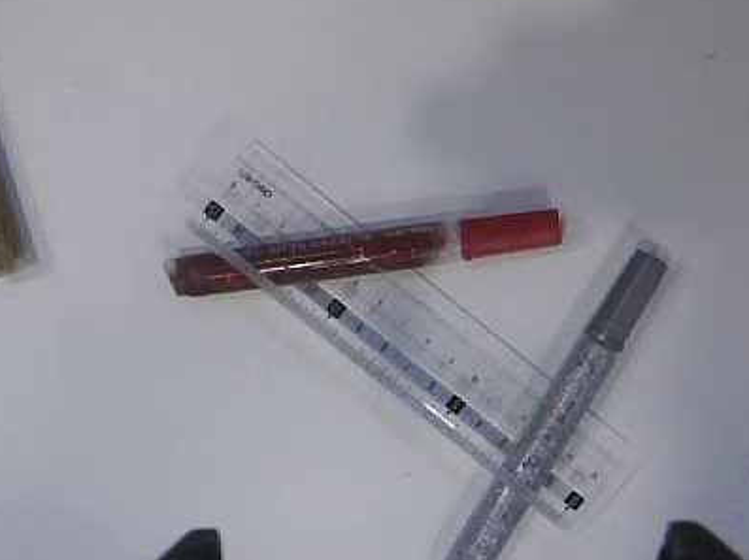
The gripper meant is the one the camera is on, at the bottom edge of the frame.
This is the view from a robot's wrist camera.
how far do the fingers have to go forward to get to the ruler near (438, 361)
0.177 m.
How far left or right of the fingertips is the silver glitter glue pen near (489, 527)?
Right 0.020 m.
From the tips of the fingers, how far is it to the red glue pen near (414, 244)?
0.189 m.
How deep is the silver glitter glue pen near (489, 527) relative to the fingertips, in the gripper's pointing direction?
0.157 m.
